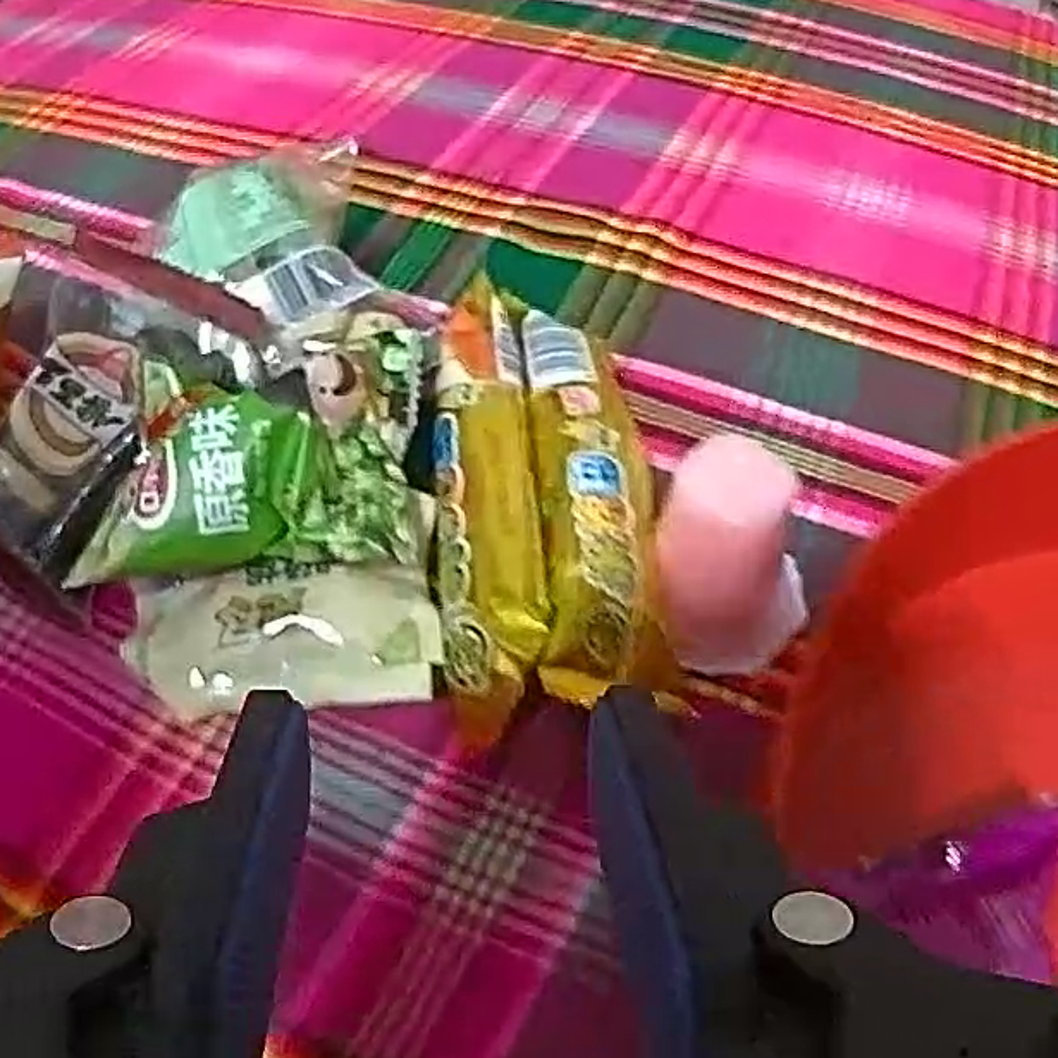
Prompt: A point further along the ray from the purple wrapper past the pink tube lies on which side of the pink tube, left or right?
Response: Left

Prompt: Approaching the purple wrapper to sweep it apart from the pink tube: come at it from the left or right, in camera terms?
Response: Left

